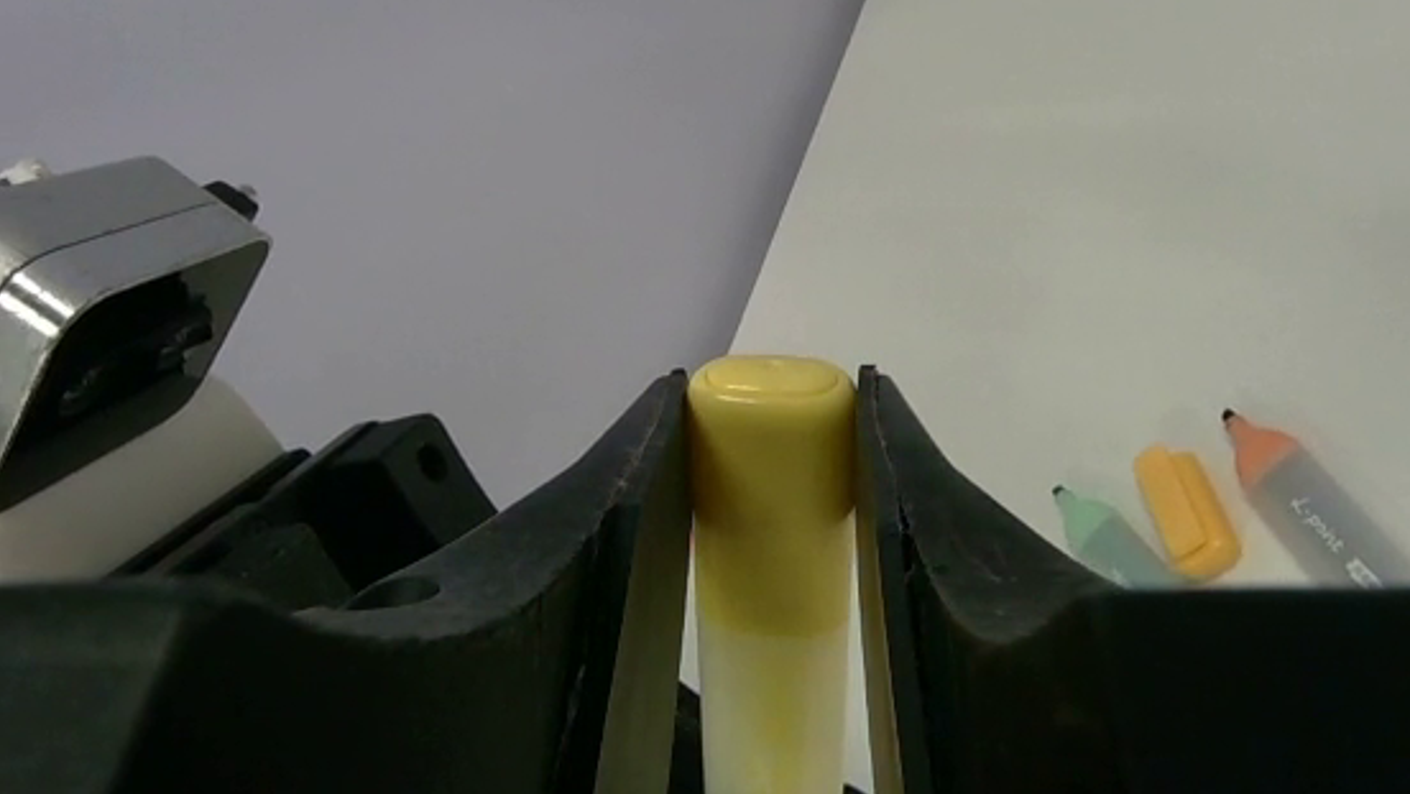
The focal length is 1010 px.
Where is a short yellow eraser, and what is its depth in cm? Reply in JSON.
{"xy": [1196, 529], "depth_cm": 33.0}
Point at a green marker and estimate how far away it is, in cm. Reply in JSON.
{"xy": [1104, 542], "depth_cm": 36.5}
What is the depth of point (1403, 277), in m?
0.32
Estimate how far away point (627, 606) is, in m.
0.09
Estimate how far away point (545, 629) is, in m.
0.07
